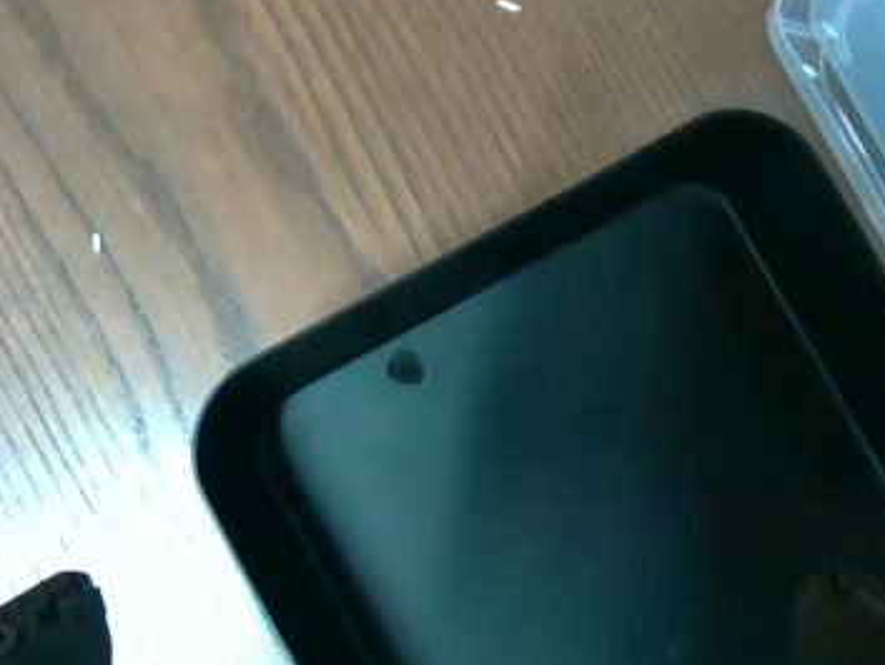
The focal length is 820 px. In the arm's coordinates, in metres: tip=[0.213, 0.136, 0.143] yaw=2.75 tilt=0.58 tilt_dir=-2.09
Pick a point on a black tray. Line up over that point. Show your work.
Black tray: at (623, 425)
Where the gripper would land: (399, 495)
Offset right in the picture ≈ 0.069 m
Offset up in the picture ≈ 0.022 m
Picture right, in the arm's axes = (cos(yaw), sin(yaw)) = (cos(2.75), sin(2.75)) = (-0.924, 0.382)
Picture up, in the arm's axes = (-sin(yaw), cos(yaw)) = (-0.382, -0.924)
Move = offset right × picture right + offset up × picture up = 0.069 × (-0.924, 0.382) + 0.022 × (-0.382, -0.924) = (-0.072, 0.006) m
New position = tip + move = (0.213, 0.136) + (-0.072, 0.006) = (0.141, 0.142) m
Length of the move = √((-0.072)² + 0.006²) = 0.072 m
Already lined up (within 0.02 m)? 0.072 ≥ 0.02, so no
